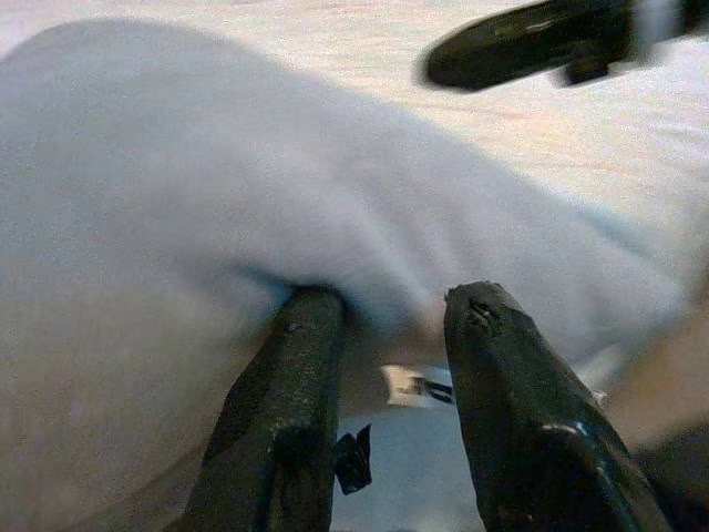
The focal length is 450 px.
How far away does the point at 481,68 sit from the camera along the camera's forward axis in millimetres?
226

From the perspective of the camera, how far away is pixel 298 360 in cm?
7.0

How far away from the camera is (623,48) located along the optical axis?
0.692ft

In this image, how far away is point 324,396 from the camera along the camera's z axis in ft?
0.216

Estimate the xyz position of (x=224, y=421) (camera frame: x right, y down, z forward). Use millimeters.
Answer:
(-19, 22, 65)

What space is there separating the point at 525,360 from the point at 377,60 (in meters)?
0.496

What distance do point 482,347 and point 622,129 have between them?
0.443 metres

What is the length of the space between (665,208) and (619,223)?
63 mm

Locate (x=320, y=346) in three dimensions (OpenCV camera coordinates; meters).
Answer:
(-0.006, 0.013, 0.075)

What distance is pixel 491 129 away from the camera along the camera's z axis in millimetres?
398

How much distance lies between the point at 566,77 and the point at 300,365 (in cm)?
21.9

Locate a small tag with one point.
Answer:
[412, 386]

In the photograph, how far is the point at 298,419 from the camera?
6.1cm

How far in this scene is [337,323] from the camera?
0.086m

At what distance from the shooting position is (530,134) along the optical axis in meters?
0.403
